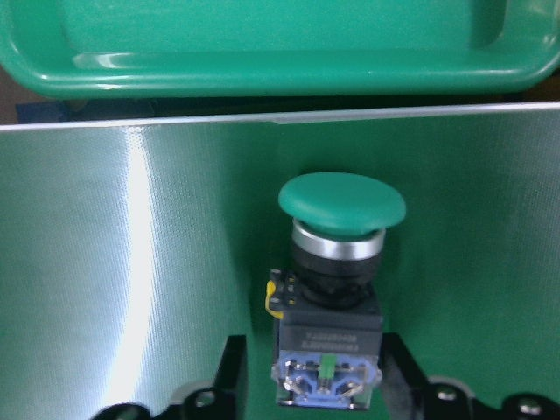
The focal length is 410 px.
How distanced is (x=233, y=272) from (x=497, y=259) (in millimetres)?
98

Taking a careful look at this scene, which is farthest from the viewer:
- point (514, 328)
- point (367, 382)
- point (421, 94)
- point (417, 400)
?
point (421, 94)

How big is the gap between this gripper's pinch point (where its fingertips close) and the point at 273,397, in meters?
0.023

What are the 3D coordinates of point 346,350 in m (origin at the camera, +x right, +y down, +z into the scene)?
(0.021, 0.046, 0.132)

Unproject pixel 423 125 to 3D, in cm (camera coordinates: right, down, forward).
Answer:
(4.8, -2.9, 13.8)

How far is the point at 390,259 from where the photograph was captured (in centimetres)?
15.0

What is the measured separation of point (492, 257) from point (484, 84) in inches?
3.06

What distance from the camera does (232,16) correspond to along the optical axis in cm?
19.1

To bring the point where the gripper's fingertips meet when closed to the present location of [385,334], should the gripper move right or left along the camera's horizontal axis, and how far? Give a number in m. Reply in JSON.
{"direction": "right", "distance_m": 0.027}

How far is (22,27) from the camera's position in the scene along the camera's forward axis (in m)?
0.177

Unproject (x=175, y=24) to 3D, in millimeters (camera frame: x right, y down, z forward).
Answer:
(-50, -87, 192)

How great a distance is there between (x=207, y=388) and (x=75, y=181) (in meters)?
0.083

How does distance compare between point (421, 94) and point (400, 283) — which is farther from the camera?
point (421, 94)

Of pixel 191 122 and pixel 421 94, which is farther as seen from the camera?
pixel 421 94

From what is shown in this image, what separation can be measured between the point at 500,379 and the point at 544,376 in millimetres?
18

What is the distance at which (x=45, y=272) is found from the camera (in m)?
0.150

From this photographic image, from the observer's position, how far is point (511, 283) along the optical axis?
0.152 metres

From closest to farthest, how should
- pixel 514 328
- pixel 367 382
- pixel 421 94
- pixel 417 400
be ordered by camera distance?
pixel 417 400, pixel 367 382, pixel 514 328, pixel 421 94

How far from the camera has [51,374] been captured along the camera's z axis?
0.160m

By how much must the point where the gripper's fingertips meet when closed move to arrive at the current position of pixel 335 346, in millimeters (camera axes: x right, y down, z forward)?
(6, -14, -28)

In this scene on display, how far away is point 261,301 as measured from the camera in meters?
0.153

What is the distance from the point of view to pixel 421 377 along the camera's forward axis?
0.395 feet

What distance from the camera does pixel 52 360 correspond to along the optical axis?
159mm

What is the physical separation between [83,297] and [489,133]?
0.514 ft

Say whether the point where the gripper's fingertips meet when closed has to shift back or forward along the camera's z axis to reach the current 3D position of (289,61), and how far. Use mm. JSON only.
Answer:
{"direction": "forward", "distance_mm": 22}

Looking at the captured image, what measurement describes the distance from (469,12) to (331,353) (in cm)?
16.8
